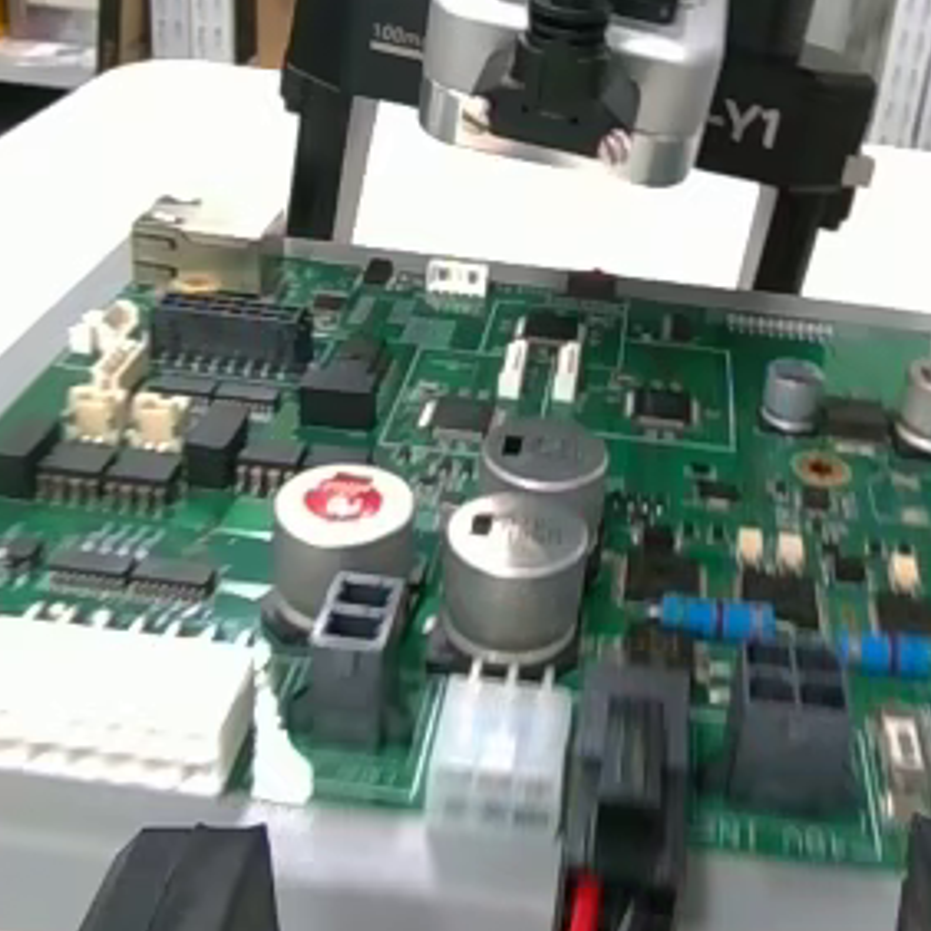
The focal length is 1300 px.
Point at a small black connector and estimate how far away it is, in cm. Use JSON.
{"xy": [628, 784], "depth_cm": 13.7}
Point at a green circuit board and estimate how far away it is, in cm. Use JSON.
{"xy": [704, 490], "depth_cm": 20.6}
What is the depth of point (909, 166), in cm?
85.3
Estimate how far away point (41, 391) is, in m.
0.213
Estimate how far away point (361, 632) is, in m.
0.157
